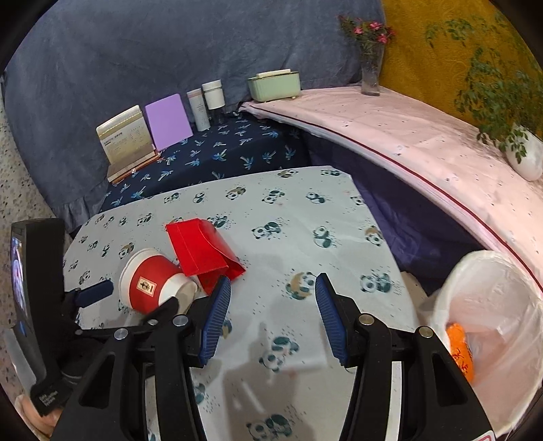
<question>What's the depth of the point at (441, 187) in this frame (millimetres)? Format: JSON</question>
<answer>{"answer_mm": 244}</answer>
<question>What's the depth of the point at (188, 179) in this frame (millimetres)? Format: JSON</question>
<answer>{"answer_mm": 556}</answer>
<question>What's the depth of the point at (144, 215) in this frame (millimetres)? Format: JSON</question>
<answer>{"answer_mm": 361}</answer>
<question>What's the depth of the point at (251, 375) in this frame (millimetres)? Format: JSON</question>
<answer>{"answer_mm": 153}</answer>
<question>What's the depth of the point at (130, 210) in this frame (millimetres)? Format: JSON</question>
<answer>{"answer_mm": 389}</answer>
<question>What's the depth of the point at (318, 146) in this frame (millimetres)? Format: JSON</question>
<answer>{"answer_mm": 685}</answer>
